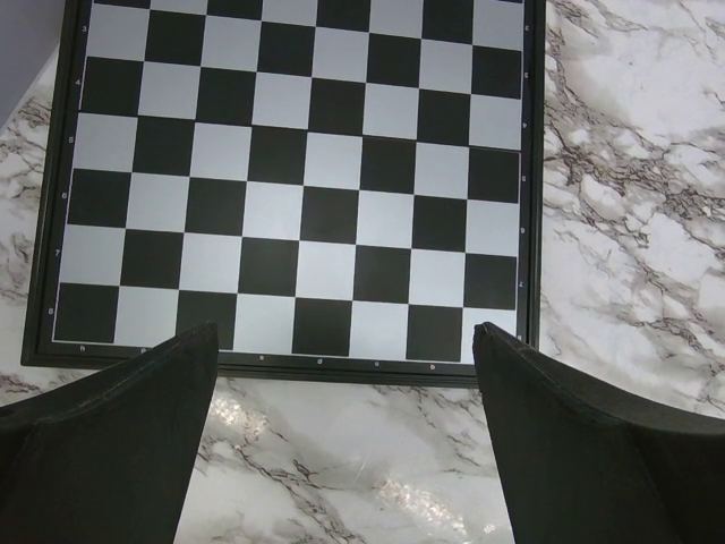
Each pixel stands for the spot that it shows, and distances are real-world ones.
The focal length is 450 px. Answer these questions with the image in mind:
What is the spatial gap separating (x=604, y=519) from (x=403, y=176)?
0.795ft

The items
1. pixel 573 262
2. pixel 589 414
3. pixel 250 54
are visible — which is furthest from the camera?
pixel 573 262

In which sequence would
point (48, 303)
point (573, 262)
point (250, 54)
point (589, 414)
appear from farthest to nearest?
point (573, 262) → point (250, 54) → point (48, 303) → point (589, 414)

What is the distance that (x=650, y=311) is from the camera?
0.32 m

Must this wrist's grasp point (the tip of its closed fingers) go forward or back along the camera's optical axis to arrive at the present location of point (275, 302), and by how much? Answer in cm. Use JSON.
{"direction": "forward", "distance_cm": 12.6}

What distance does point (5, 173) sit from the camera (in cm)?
28.9

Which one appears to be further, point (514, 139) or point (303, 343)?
point (514, 139)

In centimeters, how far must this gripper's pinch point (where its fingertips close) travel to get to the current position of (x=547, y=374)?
7.0

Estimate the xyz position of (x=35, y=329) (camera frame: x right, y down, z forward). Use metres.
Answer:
(-0.199, 0.031, 0.264)

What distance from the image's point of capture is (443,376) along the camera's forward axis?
0.28 meters

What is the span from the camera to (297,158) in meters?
0.28

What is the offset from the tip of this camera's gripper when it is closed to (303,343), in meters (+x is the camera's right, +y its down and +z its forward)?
(-0.032, 0.022, 0.126)

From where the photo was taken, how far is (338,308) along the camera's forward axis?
278 mm

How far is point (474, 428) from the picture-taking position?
300 mm

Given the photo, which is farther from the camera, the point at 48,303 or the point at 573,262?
the point at 573,262

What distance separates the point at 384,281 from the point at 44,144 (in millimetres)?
244

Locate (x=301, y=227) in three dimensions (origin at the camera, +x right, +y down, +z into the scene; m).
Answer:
(-0.040, -0.032, 0.280)

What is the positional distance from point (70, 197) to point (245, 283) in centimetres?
12.0

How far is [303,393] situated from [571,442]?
232 millimetres

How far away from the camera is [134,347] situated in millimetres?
267

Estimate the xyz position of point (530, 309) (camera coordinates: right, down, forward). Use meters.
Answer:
(0.107, 0.021, 0.288)

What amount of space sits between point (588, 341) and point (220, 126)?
28.9 cm

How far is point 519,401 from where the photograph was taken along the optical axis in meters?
0.11

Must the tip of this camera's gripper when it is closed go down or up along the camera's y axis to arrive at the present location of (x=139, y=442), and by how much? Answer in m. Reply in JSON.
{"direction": "down", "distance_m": 0.018}

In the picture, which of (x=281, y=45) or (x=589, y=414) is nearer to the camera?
(x=589, y=414)

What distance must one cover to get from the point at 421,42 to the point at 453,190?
0.10m

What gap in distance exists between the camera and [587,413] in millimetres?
75
